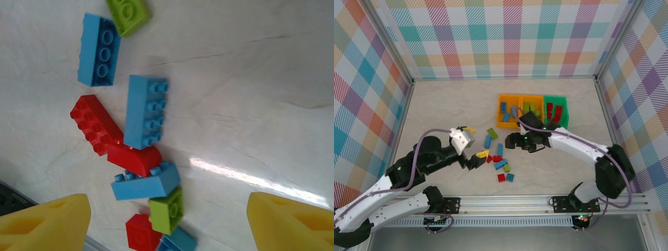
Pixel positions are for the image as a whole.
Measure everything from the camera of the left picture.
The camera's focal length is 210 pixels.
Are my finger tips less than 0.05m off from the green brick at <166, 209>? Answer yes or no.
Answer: no
